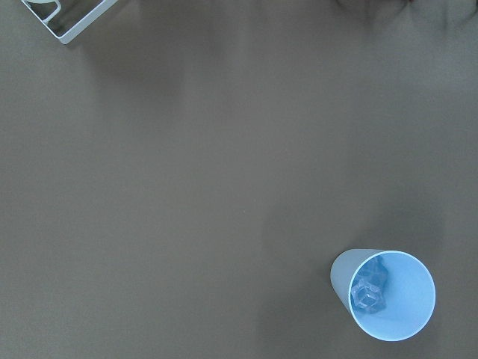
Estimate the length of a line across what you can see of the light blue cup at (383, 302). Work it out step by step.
Real span ≈ 8.8 cm
Edge pixels: (383, 250), (383, 340)
Span in the image = 340 - 250 = 90 px
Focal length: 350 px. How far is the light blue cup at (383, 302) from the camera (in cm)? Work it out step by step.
Depth = focal length * real span / span in the image = 350 * 8.8 / 90 = 34.2 cm
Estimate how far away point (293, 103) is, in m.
0.384
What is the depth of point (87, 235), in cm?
36.3
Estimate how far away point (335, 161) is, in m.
0.383
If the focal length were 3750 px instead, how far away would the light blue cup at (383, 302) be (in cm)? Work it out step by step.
Depth = focal length * real span / span in the image = 3750 * 8.8 / 90 = 366.7 cm
